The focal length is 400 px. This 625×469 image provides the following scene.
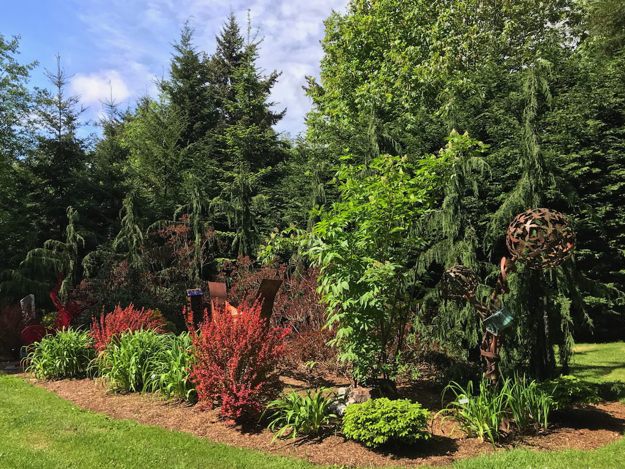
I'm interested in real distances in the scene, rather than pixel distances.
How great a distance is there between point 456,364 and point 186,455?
3461mm

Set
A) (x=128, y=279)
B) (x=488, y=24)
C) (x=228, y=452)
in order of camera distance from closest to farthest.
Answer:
1. (x=228, y=452)
2. (x=128, y=279)
3. (x=488, y=24)

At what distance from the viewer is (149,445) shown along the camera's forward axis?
3.69 metres

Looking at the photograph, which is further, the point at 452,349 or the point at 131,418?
the point at 452,349

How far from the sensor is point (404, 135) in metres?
9.27

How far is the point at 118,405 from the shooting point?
488cm

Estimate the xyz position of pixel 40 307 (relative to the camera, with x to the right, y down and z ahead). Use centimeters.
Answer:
(-772, 208, 1139)

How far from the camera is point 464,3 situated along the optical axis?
40.8 ft

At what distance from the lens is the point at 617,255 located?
8226mm

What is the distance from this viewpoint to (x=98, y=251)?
1076 centimetres

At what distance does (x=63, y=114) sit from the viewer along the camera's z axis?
13.1 metres

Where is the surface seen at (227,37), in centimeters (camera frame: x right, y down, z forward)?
(-395, -917, 1869)

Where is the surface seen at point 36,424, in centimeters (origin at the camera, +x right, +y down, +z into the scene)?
(-291, 200, 422)

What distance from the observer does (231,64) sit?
60.3 feet

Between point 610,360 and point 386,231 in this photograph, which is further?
point 610,360

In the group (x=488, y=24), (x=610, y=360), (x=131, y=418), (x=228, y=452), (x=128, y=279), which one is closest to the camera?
(x=228, y=452)

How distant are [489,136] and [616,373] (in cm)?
503

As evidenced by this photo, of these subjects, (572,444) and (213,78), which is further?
(213,78)

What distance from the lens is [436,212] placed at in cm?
600

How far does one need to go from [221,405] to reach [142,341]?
2.04 meters

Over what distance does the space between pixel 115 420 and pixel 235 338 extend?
1558mm

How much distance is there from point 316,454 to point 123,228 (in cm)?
932

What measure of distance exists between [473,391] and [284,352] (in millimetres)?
2348
